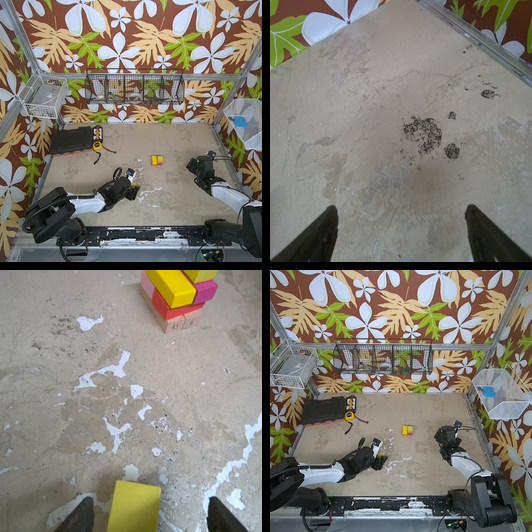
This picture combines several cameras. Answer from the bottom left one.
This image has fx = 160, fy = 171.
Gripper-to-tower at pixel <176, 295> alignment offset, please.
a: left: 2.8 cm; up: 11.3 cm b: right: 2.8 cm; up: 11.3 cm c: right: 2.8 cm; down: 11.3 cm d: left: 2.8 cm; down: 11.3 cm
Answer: b: right: 2.8 cm; up: 11.3 cm
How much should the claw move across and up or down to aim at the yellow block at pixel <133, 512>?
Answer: Left: 1.0 cm; down: 0.7 cm.
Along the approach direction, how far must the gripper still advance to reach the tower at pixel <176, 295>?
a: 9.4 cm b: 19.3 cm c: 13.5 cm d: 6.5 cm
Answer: c: 13.5 cm
